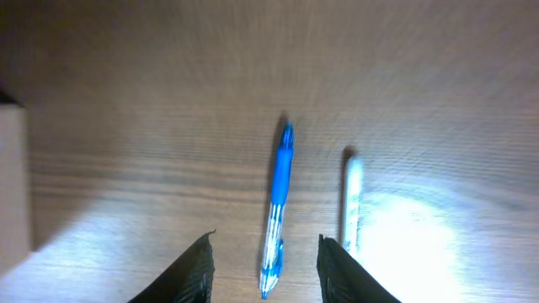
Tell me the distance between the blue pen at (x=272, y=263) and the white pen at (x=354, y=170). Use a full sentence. The distance of the blue pen at (x=272, y=263) from the white pen at (x=354, y=170) is about 10.0 cm.
